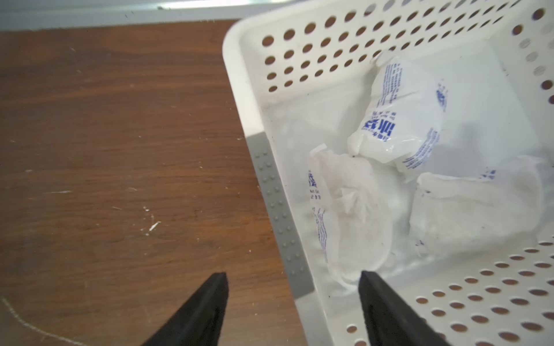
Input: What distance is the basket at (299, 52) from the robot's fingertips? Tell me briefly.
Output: 15.7 cm in a straight line.
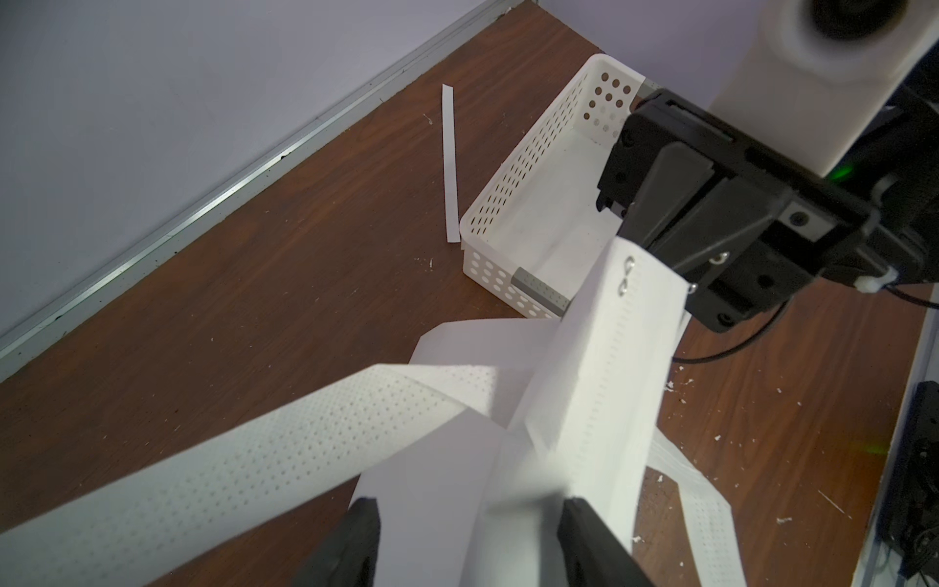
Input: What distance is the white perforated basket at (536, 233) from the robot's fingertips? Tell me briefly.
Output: 34.0 cm in a straight line.
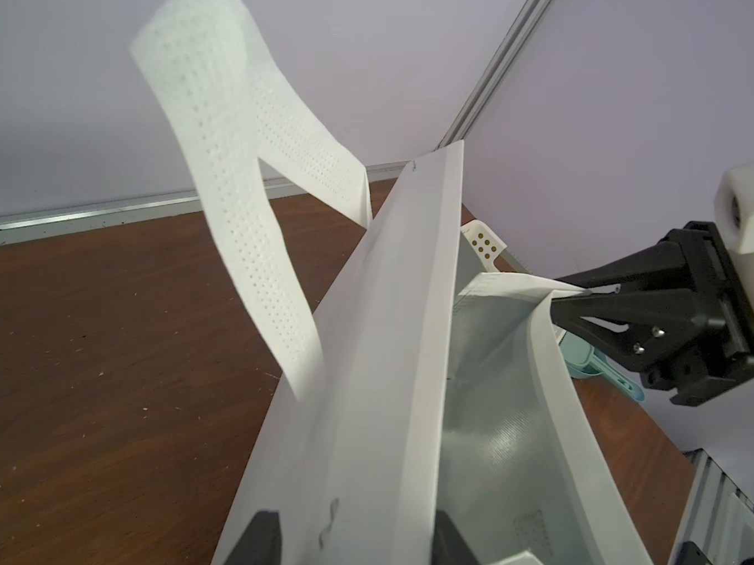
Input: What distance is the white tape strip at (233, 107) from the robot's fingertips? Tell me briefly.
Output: 9.4 cm in a straight line.
